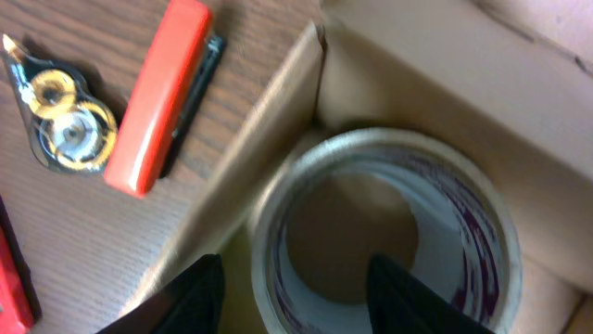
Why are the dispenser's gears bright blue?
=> They aren't blue; they're yellowish.
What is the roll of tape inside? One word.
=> Box
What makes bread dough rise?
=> Yeast
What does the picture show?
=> A roll of tape sits in an open cardboard box on a wooden surface, with red and black objects and a small clear dispenser with yellow gears beside it, and dark gripper fingers at the bottom edge.
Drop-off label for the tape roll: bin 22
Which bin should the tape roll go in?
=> Bin 22
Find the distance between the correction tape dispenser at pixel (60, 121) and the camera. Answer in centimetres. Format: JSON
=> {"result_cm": 17.0}
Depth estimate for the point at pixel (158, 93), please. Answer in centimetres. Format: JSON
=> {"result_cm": 14.2}
